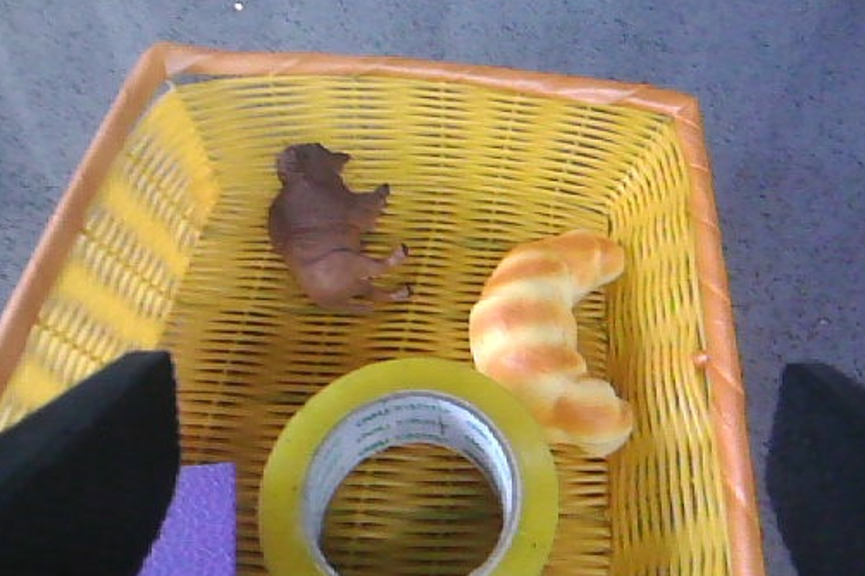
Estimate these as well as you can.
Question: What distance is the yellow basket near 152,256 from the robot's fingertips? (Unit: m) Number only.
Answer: 0.327

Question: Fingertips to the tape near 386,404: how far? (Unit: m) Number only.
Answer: 0.238

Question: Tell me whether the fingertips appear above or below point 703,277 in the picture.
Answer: below

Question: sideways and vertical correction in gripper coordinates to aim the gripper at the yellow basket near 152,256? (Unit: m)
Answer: 0.159 to the left, then 0.090 down

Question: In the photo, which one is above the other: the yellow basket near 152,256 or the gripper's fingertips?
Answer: the yellow basket near 152,256

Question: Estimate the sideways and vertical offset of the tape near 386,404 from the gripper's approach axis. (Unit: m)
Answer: 0.042 to the left, then 0.125 down

